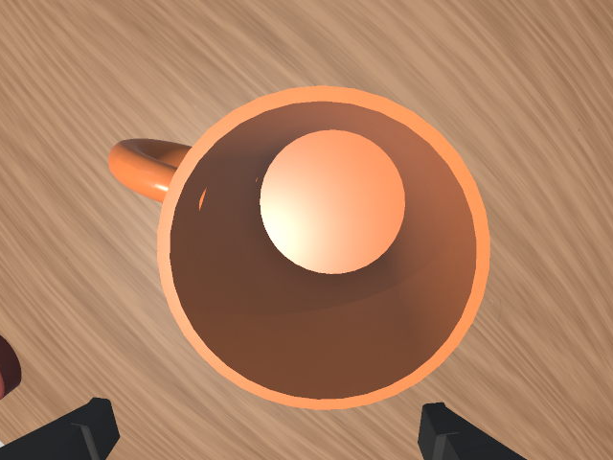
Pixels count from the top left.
Operator: Next: depth of the spot at pixel (372, 153) minus depth of the spot at pixel (201, 279).
Robot: 0.071 meters.
Operator: Next: depth of the mug at pixel (316, 244) minus depth of the spot at pixel (296, 394).
Robot: 0.092 meters.
Operator: Next: depth of the spot at pixel (484, 337) minus depth of the spot at pixel (408, 297).
Robot: 0.068 meters.
Operator: Next: depth of the spot at pixel (53, 311) minus depth of the spot at pixel (475, 79).
Robot: 0.043 meters.
Operator: If you measured straight from the mug at pixel (316, 244) to the spot at pixel (484, 337) with a ruler, what would you get?
Robot: 0.098 meters.
Operator: how far away is the spot at pixel (201, 279) from the spot at pixel (296, 394)
Robot: 0.037 meters.
Operator: In the actual world, the spot at pixel (372, 153) is how far from the spot at pixel (53, 311)?
Robot: 0.201 meters.
